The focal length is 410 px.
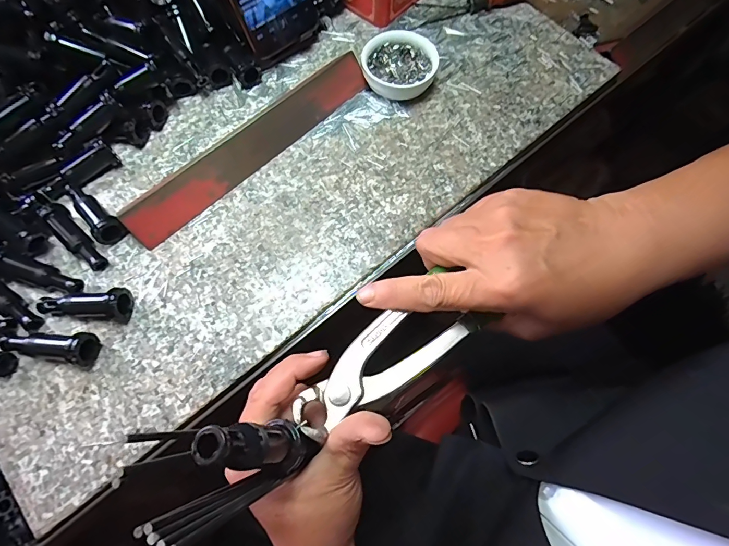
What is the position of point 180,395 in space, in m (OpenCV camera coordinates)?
(-0.135, 0.090, 0.299)

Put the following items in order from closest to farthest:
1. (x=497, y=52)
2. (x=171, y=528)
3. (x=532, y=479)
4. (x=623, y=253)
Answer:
(x=171, y=528) → (x=623, y=253) → (x=532, y=479) → (x=497, y=52)

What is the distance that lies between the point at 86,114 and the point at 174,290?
17.2 centimetres

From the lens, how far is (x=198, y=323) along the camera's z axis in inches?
12.58

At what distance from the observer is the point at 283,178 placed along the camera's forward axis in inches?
14.58

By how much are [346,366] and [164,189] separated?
0.225 m

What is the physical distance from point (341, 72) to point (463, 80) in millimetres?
127

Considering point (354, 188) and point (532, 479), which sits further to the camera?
point (354, 188)

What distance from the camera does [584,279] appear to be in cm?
19.9

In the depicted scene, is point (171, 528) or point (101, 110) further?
point (101, 110)

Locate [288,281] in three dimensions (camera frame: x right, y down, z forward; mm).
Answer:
(-63, 7, 333)

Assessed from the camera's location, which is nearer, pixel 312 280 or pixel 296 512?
pixel 296 512

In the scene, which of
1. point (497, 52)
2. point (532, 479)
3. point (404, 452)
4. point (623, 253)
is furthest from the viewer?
point (404, 452)

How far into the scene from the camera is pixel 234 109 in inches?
15.80

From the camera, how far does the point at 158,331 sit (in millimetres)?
317

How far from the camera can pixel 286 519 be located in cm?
20.7

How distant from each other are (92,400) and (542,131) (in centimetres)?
44.7

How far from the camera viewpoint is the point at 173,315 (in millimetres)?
322

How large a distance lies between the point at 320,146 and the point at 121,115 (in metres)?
0.177

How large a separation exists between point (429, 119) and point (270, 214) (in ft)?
0.595

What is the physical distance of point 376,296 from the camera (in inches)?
8.85

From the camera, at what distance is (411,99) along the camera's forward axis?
1.327 ft

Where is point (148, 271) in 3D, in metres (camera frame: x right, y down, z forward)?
(-0.177, -0.002, 0.335)
